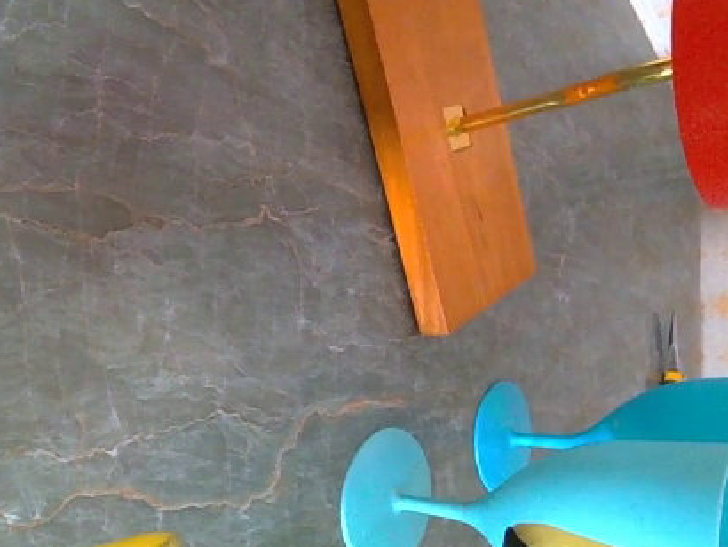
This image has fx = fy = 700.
The depth at pixel (50, 155) is 0.236 m.
Pixel (157, 196) has a depth from the camera of 0.269 m.
In this photo, of pixel (283, 425) and pixel (661, 89), the more distant one is pixel (661, 89).
